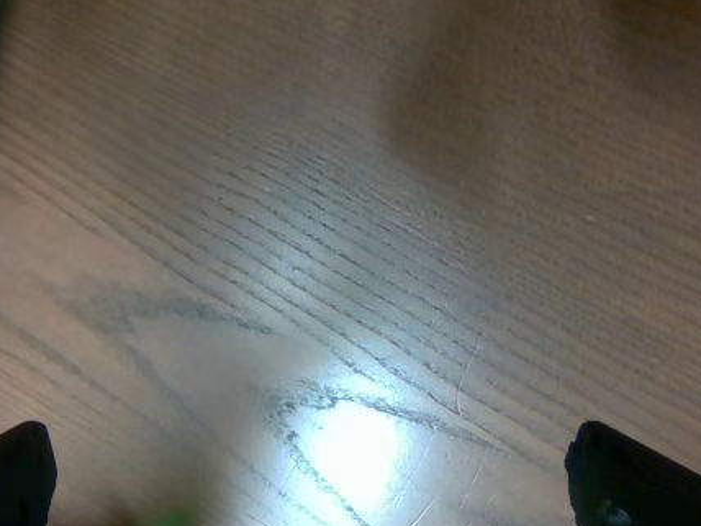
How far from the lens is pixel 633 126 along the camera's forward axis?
0.185 metres

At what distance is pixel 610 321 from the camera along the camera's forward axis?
205 millimetres

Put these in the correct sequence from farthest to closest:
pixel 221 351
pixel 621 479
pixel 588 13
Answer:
pixel 221 351 > pixel 588 13 > pixel 621 479

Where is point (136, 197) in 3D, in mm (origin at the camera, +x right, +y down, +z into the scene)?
(-94, -29, 227)

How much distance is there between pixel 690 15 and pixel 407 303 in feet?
0.434

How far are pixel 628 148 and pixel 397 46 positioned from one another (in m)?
0.086

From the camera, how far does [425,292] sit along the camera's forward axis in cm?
21.5

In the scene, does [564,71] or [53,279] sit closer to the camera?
[564,71]

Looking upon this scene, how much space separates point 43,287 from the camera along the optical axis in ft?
0.821

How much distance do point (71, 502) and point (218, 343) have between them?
5.83 inches

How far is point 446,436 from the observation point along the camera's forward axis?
0.231 metres

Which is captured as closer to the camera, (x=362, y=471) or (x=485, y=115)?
(x=485, y=115)

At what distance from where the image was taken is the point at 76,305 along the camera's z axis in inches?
9.80

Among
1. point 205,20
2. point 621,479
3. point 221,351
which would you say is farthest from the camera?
point 221,351

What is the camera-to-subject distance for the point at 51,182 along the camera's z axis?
9.17 inches

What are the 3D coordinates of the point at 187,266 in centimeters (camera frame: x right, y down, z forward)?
(-7.3, 0.1, 23.1)

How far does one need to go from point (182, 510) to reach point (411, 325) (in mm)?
163

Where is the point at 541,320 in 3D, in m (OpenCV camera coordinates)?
(0.072, 0.022, 0.209)

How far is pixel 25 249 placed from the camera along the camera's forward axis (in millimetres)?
246

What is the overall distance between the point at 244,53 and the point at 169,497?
22.3 cm

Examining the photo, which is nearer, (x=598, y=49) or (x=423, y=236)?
(x=598, y=49)

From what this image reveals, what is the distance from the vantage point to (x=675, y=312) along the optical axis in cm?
20.0

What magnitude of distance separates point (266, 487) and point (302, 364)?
72 mm
